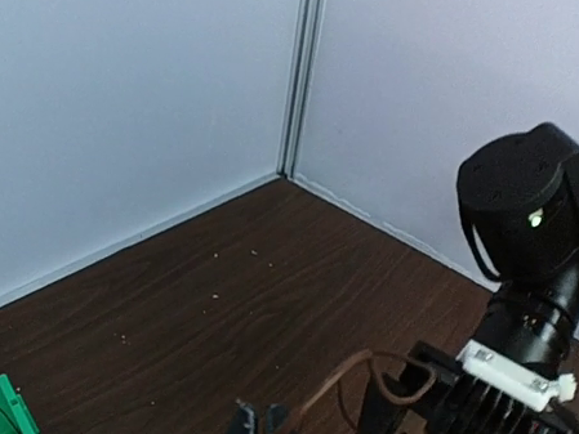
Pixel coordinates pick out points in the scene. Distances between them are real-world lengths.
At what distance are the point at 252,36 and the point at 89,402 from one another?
0.590m

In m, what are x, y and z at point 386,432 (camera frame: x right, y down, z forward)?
(0.052, 0.113, 0.206)

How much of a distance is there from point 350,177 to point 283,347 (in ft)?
1.352

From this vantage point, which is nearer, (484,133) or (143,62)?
(143,62)

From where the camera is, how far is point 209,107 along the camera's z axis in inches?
26.66

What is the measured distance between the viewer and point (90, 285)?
1.776ft

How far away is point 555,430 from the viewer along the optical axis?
0.557 ft

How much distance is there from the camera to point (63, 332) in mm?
468

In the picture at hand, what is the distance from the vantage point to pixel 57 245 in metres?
0.556

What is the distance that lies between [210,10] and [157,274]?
0.393 m

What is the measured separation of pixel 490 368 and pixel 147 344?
0.402m

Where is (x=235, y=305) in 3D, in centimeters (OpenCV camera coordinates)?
(-7.1, 11.7, 56.1)

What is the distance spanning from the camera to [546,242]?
0.187 meters

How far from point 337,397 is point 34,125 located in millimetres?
480

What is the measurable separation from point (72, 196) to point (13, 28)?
245 mm

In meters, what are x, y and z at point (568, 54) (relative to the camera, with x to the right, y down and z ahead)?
(0.402, -0.225, 0.505)

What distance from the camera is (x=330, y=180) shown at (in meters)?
0.864

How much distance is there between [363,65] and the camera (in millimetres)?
725

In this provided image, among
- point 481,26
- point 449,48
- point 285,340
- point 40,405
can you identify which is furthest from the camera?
point 449,48

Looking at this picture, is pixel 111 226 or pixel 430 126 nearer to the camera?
pixel 111 226

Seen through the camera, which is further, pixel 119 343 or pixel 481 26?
pixel 481 26

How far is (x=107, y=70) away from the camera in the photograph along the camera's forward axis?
50.0cm

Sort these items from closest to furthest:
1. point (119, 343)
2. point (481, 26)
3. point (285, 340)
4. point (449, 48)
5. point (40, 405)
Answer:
point (40, 405), point (119, 343), point (285, 340), point (481, 26), point (449, 48)
